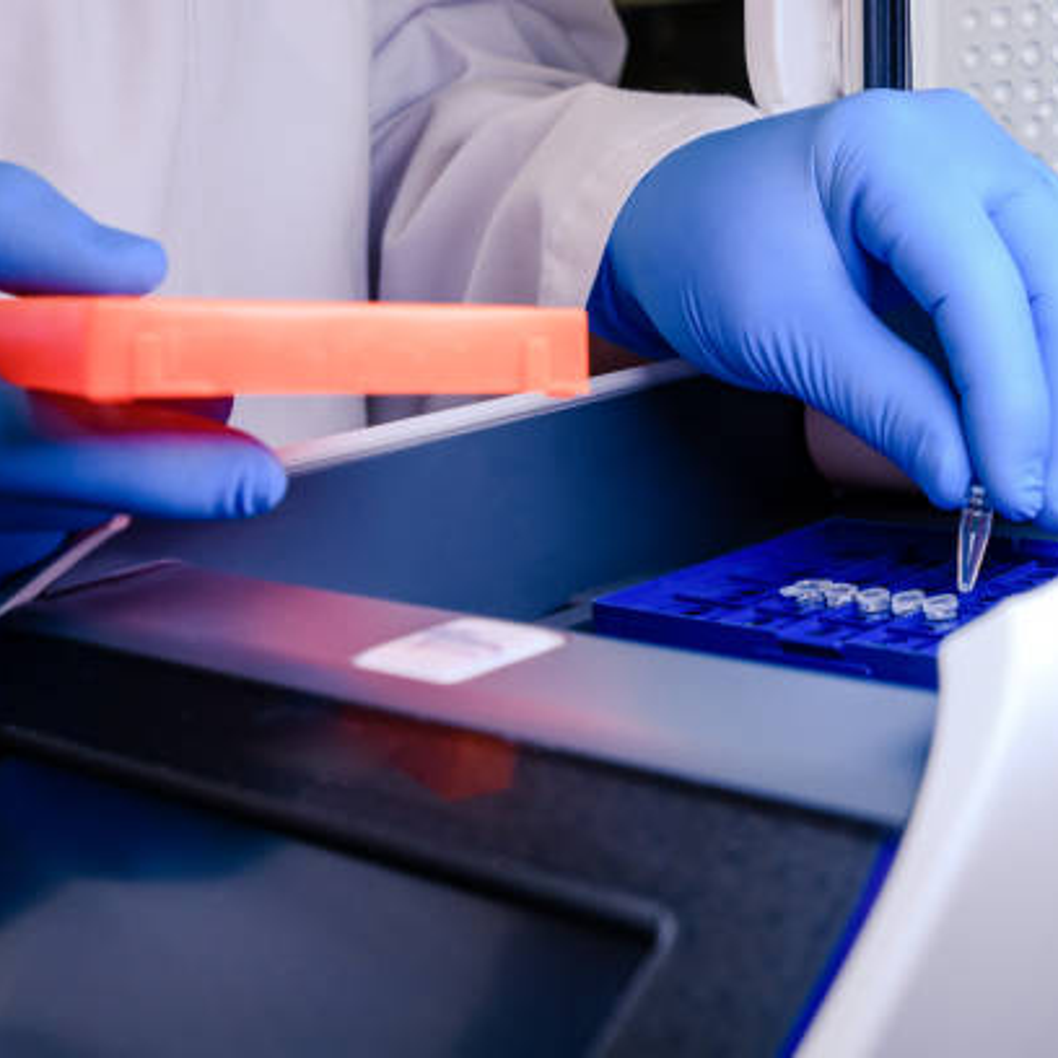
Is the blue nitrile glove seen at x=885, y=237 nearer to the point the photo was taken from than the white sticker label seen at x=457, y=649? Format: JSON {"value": false}
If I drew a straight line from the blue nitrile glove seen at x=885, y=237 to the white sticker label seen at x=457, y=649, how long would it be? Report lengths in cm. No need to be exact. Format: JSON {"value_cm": 16}
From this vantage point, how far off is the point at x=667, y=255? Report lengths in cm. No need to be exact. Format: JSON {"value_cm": 56}
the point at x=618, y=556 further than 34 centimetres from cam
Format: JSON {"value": true}
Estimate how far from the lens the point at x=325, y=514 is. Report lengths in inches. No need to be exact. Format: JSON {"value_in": 19}
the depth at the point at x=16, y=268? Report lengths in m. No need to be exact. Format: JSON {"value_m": 0.45}
